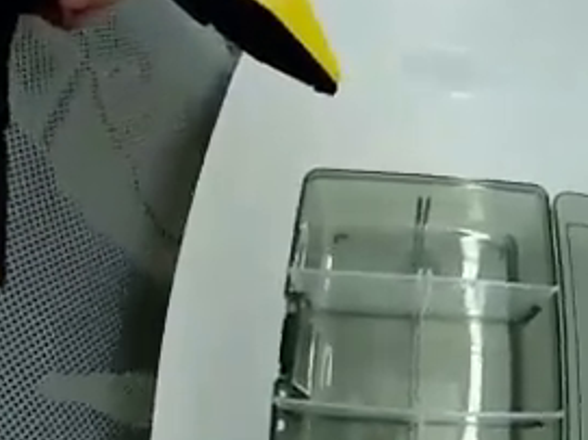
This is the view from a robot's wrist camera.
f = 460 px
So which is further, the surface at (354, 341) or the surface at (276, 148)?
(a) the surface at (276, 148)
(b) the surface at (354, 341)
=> a
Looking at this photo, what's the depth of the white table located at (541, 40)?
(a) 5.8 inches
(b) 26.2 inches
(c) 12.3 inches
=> c
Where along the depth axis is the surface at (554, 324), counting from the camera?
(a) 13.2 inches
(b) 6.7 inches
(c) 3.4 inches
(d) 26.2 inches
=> b
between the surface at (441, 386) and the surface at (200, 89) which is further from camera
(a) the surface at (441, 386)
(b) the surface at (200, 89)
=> b
